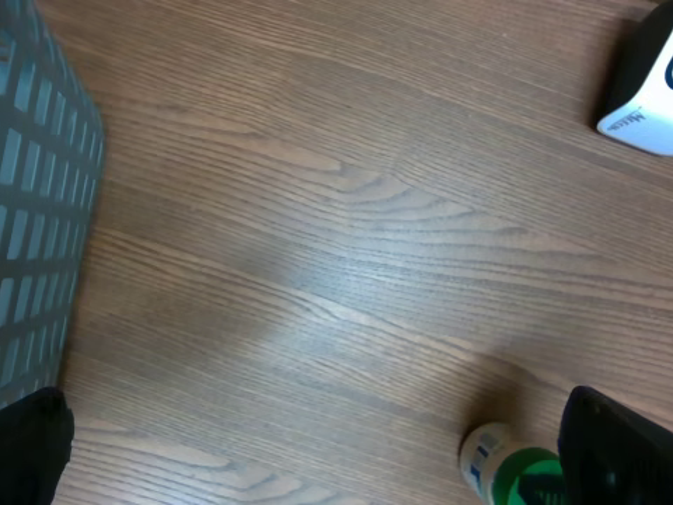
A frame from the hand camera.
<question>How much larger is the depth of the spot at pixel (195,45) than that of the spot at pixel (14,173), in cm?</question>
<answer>19.6</answer>
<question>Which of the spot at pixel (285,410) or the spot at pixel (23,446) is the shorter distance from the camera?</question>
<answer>spot at pixel (23,446)</answer>
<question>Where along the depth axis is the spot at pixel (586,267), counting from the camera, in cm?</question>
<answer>45.5</answer>
